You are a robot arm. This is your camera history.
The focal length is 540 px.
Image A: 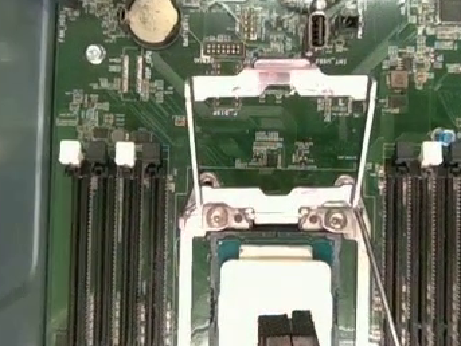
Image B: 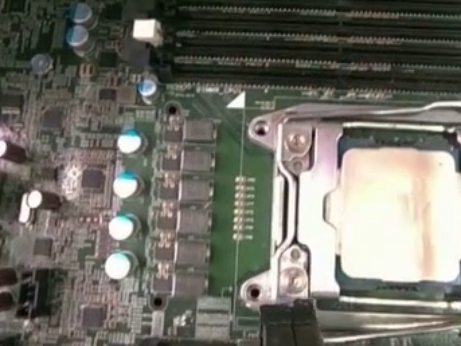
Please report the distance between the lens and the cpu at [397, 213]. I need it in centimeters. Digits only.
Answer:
17.5
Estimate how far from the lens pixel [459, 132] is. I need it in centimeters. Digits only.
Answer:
17.9
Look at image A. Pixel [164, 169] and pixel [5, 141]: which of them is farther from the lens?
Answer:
pixel [164, 169]
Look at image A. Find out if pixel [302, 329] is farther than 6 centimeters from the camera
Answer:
yes
